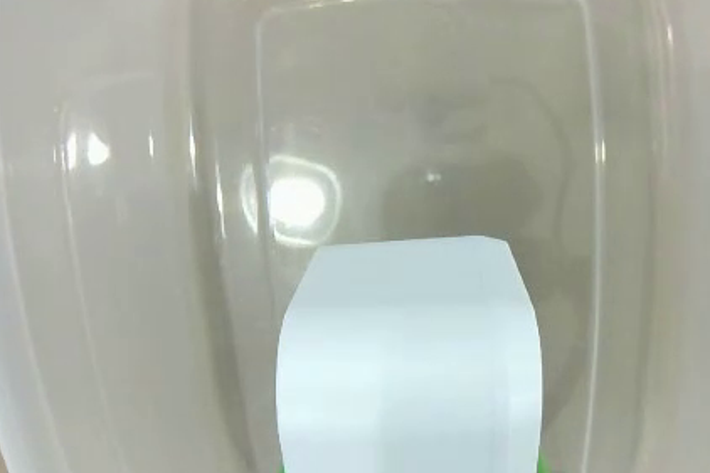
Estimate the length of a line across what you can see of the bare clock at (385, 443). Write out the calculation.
True size ≈ 4.2 cm
Edge pixels: (280, 443), (539, 443)
Size in pixels = 539 - 280 = 259 px
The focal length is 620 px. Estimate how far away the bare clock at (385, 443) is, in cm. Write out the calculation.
Distance = focal length × true size / size in pixels = 620 × 4.2 / 259 = 10.1 cm
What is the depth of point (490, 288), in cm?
10.6
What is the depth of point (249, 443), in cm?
23.7
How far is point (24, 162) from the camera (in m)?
0.12
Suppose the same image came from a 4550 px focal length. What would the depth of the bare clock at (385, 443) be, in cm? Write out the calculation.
Distance = focal length × true size / size in pixels = 4550 × 4.2 / 259 = 73.8 cm
